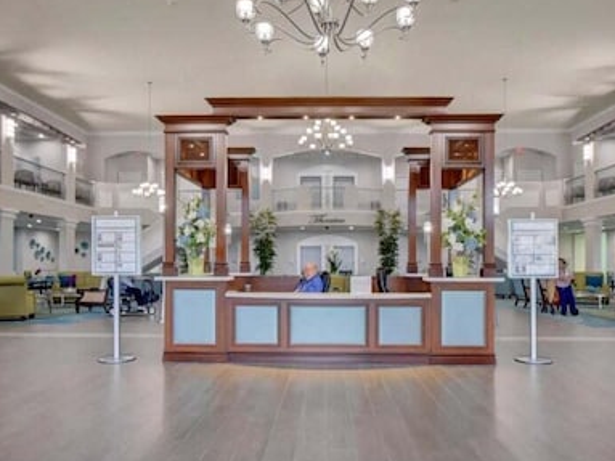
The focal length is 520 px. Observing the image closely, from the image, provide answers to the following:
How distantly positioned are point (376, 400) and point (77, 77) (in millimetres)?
10426

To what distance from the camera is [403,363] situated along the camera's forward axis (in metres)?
5.49

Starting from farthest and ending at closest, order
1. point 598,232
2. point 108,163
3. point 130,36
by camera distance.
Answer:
point 108,163 > point 598,232 > point 130,36

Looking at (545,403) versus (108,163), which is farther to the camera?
(108,163)

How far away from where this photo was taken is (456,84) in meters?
11.7

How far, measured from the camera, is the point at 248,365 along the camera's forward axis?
5501mm

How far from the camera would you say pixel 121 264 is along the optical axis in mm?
5839

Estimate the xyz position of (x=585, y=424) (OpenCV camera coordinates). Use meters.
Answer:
(1.87, 1.31, 3.44)

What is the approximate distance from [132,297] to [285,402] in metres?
7.47

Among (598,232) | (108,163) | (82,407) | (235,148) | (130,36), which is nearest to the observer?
(82,407)

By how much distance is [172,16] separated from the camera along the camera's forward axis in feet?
27.9

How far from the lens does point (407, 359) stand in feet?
18.3

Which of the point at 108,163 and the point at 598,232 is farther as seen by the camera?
the point at 108,163

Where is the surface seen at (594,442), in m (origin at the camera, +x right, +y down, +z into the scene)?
(1.73, 1.28, 3.08)

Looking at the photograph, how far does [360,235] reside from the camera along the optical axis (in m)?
18.6

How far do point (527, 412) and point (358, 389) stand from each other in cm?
135

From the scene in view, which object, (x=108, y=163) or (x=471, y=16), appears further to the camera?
(x=108, y=163)

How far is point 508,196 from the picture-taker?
16328mm

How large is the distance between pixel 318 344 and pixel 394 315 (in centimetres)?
88

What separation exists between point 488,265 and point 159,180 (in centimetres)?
1481

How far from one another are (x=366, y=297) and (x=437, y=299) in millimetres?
771

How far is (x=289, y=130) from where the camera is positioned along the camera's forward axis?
53.4ft

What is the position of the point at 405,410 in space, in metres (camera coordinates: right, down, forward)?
(0.72, 1.32, 3.80)
